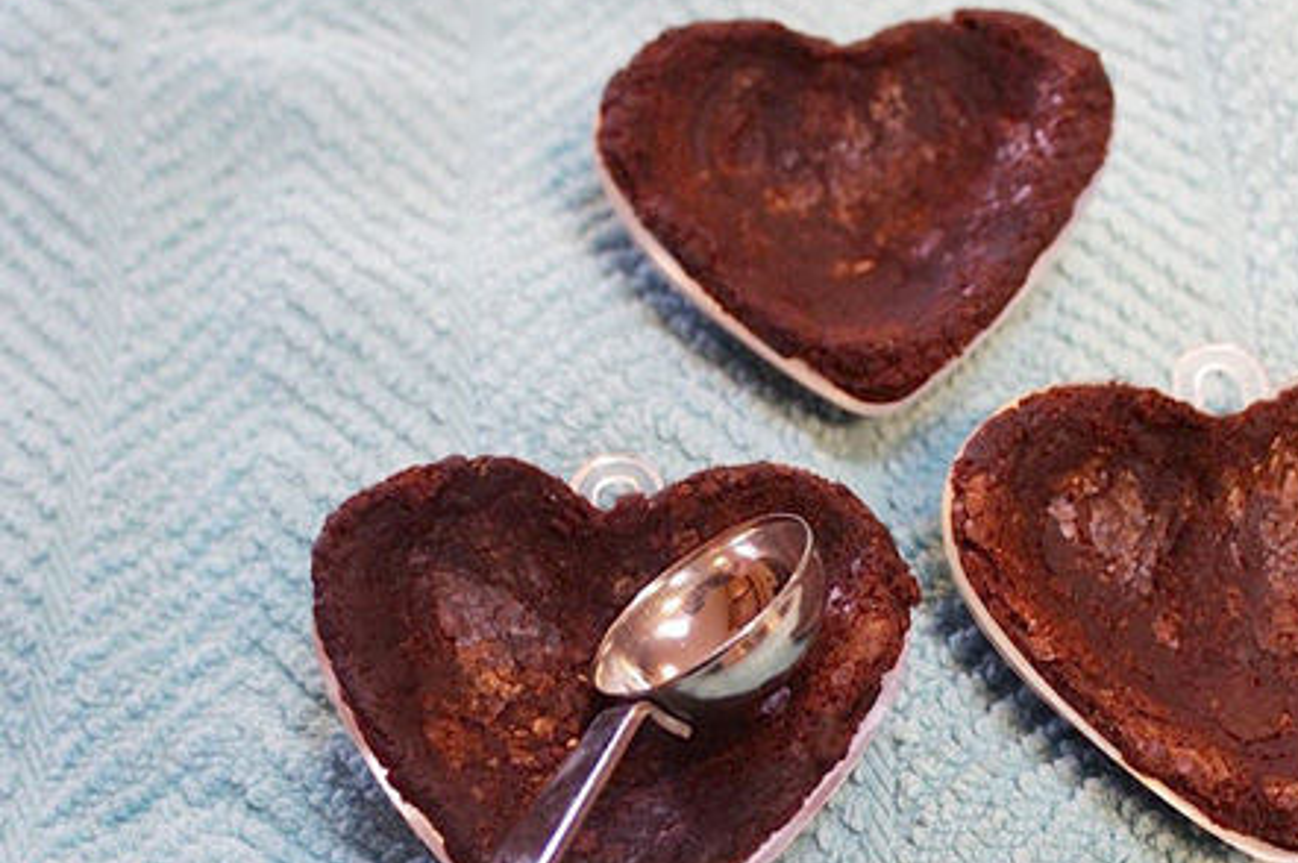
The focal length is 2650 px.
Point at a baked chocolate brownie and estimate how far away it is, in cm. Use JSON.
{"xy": [518, 664], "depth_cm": 33.6}
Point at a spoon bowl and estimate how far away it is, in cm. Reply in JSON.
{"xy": [718, 623], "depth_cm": 33.1}
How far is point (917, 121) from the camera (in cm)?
38.6
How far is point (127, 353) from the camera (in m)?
0.375
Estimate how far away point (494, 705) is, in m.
0.332
